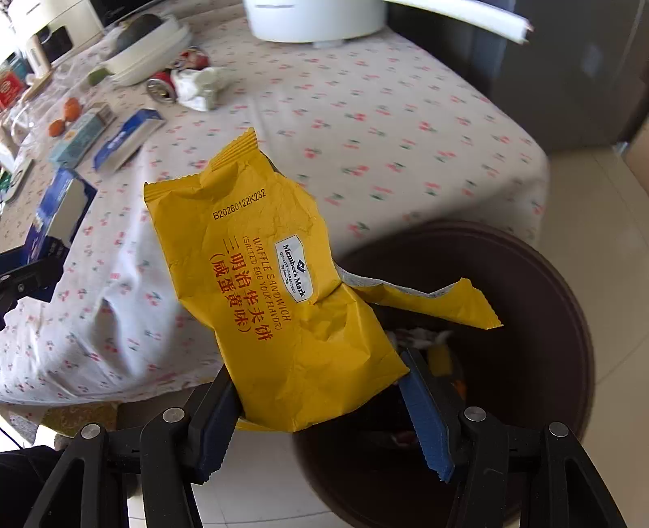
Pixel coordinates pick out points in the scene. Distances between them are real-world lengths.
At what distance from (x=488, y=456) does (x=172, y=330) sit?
0.656 ft

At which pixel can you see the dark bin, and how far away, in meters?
(548, 345), 0.192 meters

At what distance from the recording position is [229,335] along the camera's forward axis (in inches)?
3.48

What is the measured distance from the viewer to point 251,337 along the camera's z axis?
89 mm

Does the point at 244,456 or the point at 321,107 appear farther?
the point at 244,456

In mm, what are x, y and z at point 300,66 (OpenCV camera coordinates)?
(-26, -249, 282)

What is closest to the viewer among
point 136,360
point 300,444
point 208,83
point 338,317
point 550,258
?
point 338,317

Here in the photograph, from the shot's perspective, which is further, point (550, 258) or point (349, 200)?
point (550, 258)

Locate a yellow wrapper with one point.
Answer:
[280, 305]

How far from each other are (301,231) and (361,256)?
0.103 meters

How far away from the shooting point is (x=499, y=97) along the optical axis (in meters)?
0.332

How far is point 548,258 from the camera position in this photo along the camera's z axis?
42.7cm

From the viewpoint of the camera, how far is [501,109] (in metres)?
0.351

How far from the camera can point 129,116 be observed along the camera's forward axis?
1.005 ft

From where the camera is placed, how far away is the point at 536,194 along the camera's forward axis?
0.191 meters

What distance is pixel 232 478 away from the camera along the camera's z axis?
0.388 m

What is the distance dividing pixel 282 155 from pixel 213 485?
526mm

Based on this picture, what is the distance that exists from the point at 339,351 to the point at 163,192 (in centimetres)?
8.2

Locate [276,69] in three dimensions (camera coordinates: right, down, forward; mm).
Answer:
(-56, -248, 284)
